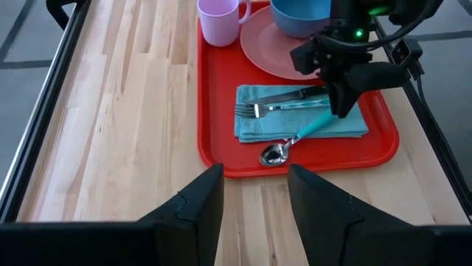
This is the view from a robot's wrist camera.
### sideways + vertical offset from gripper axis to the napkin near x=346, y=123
Right by 191 mm and down by 76 mm

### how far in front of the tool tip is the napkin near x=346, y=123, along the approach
Approx. 326 mm

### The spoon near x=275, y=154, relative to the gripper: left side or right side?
Right

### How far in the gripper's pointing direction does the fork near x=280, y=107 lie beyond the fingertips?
Approx. 357 mm

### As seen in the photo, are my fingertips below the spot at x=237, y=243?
No

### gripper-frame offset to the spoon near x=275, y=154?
Right by 55 mm, down by 120 mm and forward by 286 mm

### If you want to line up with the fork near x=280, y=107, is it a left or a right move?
Right

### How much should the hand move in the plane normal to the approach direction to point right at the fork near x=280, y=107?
Right by 72 mm and down by 53 mm

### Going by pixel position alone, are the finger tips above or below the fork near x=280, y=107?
Below

